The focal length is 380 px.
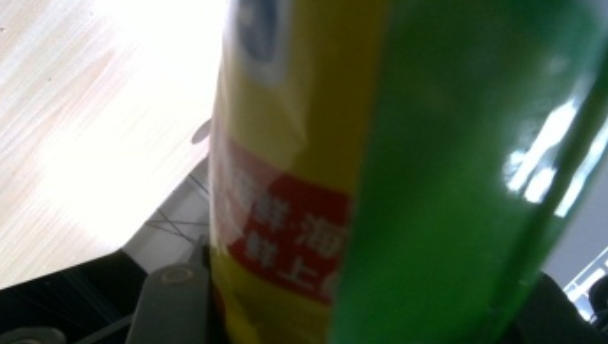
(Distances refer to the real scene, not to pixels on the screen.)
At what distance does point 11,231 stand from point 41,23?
220 mm

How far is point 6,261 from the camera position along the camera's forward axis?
0.36 metres

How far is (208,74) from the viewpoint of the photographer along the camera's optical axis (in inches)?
16.68

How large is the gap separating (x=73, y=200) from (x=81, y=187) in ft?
0.06

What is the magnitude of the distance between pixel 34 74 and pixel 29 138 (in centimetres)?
5.9

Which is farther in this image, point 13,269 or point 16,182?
point 13,269

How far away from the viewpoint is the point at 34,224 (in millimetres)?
357

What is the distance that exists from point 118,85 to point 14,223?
6.30 inches

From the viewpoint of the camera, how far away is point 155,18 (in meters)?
0.28

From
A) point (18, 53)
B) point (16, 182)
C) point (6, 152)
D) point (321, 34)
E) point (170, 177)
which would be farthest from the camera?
point (170, 177)

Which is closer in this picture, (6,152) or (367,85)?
(367,85)

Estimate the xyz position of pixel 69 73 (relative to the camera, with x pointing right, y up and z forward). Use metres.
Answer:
(-0.156, 0.066, 0.250)

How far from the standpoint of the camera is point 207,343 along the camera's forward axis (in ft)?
0.20

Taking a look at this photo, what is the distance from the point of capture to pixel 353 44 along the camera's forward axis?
0.05 metres

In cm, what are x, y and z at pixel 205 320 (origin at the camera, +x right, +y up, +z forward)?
(-1.7, -2.6, 6.5)

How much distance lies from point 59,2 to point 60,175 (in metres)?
0.18

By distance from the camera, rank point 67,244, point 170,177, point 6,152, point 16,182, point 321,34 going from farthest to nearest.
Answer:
point 170,177
point 67,244
point 16,182
point 6,152
point 321,34

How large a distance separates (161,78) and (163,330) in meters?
0.32

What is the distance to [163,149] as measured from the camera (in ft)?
1.56

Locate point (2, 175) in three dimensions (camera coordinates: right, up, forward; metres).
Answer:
(-0.220, -0.002, 0.269)

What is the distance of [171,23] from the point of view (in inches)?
11.83

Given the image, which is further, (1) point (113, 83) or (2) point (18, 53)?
(1) point (113, 83)

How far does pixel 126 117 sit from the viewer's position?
13.69 inches
